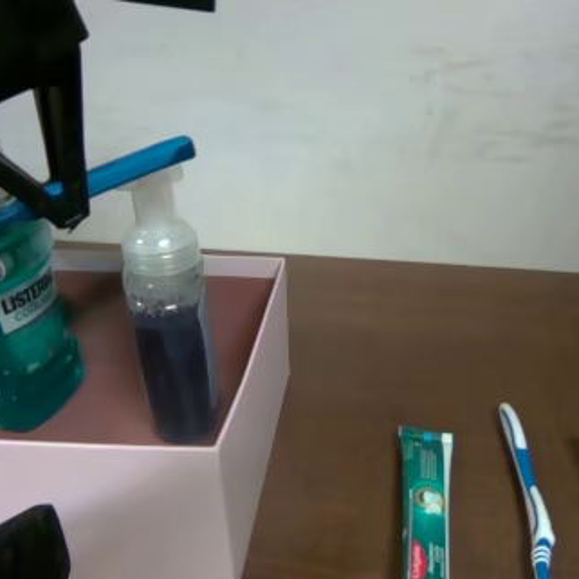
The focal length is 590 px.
Were the teal Listerine mouthwash bottle @ column 4, row 287 exchanged with an item placed at the very middle of the picture, in which direction, left or right, would the teal Listerine mouthwash bottle @ column 4, row 287 be carried?
right
If x increases rightward in the image, is the image x of the teal Listerine mouthwash bottle @ column 4, row 287 minus the image x of the toothpaste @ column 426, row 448 positive or negative?
negative
Suppose you tipped the photo onto its side so its top edge faced right. Which of the teal Listerine mouthwash bottle @ column 4, row 287 or the toothpaste would sit nearer the right edge?
the teal Listerine mouthwash bottle
